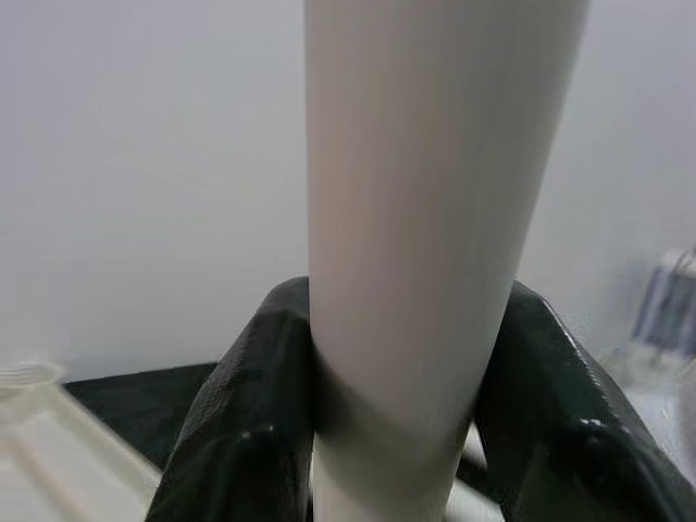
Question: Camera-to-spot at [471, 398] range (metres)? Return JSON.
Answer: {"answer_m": 0.070}

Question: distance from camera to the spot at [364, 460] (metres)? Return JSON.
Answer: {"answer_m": 0.072}

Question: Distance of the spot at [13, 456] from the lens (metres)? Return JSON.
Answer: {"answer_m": 0.353}

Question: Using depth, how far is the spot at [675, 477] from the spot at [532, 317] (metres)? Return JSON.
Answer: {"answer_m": 0.026}

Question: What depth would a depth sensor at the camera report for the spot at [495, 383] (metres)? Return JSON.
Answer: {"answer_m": 0.068}

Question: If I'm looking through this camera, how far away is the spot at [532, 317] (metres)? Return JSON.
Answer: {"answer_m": 0.068}

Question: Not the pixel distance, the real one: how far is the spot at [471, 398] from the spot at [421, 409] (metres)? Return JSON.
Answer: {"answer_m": 0.010}

